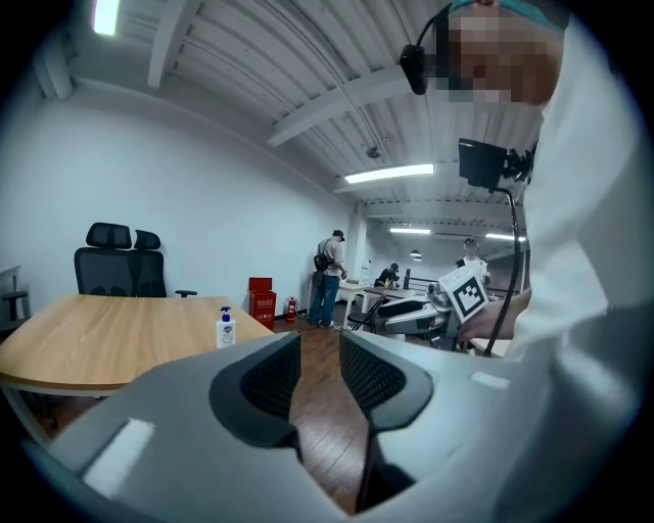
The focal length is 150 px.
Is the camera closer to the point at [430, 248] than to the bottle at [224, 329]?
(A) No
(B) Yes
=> (A) No
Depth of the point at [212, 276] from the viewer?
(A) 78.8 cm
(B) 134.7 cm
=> (B) 134.7 cm
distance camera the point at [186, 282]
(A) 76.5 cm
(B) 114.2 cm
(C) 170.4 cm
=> (B) 114.2 cm
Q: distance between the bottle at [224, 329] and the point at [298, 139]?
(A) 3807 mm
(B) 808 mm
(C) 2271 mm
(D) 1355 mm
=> (C) 2271 mm
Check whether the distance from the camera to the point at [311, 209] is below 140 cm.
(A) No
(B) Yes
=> (A) No
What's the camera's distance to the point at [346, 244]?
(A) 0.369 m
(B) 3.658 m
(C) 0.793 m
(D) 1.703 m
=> (B) 3.658 m
